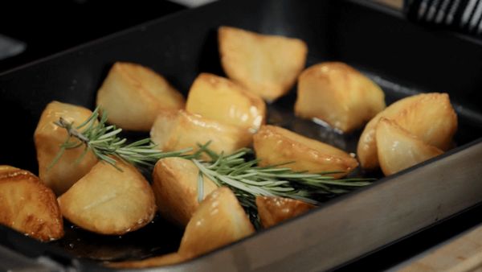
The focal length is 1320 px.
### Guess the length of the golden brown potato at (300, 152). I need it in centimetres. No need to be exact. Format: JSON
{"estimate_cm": 5}

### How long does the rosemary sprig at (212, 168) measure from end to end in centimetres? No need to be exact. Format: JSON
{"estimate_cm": 16}

